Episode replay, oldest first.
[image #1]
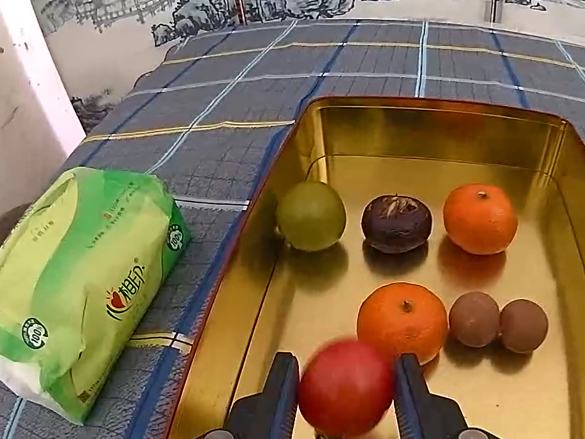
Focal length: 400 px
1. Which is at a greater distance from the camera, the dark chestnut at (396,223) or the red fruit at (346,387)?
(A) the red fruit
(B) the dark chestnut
(B)
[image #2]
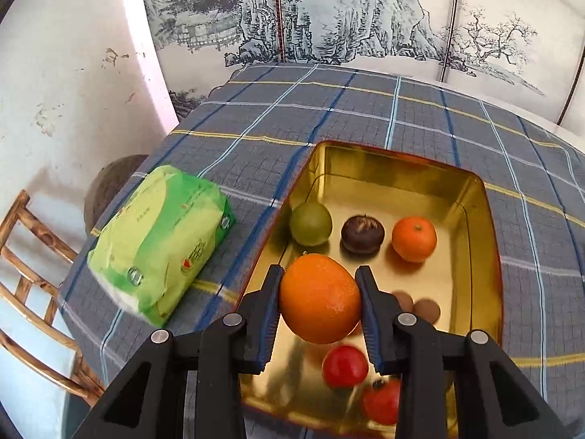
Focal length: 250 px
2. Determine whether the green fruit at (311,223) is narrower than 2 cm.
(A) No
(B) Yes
(A)
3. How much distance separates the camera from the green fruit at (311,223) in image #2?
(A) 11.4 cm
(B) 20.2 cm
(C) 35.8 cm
(B)
